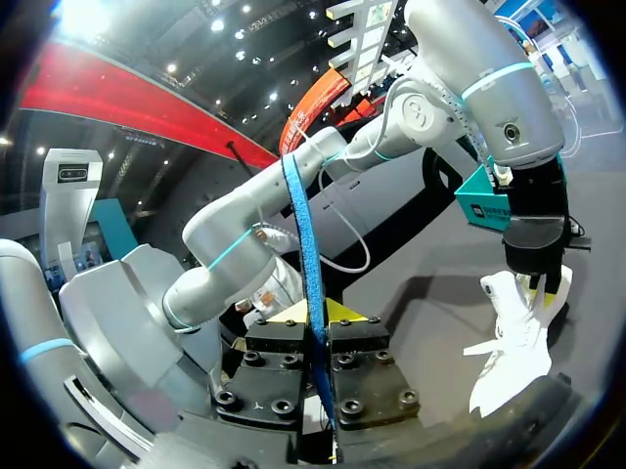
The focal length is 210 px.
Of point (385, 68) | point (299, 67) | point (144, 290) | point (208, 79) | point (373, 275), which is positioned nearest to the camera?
point (144, 290)

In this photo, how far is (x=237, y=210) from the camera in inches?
15.05

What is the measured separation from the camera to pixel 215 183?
6.289 m

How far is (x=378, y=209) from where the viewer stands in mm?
2562

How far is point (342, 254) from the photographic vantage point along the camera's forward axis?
2726 mm

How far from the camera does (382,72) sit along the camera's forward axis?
5.991 meters

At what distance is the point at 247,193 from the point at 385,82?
8294mm

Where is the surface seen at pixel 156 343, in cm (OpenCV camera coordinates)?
(-27.7, 20.7, 23.9)

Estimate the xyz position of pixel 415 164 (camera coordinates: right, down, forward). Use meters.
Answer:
(1.311, -0.800, 2.422)

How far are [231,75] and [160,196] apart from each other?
15.076 feet

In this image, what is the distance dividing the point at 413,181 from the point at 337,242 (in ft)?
4.241

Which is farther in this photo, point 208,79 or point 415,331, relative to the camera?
point 208,79

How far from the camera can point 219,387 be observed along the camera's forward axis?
0.410 metres

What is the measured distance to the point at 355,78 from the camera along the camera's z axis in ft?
20.059

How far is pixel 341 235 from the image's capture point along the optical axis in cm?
266.7

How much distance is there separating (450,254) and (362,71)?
8.058m

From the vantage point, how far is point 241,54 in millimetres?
3716

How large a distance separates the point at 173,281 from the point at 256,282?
0.913 feet

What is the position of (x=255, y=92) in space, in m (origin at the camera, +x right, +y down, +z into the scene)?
(-1.804, -4.040, 5.171)

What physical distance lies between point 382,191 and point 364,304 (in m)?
2.009

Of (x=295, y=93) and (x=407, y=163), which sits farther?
(x=295, y=93)

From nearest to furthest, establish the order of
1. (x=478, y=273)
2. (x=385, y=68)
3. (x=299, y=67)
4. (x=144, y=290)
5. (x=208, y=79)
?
1. (x=144, y=290)
2. (x=478, y=273)
3. (x=208, y=79)
4. (x=299, y=67)
5. (x=385, y=68)

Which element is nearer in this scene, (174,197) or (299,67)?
(299,67)
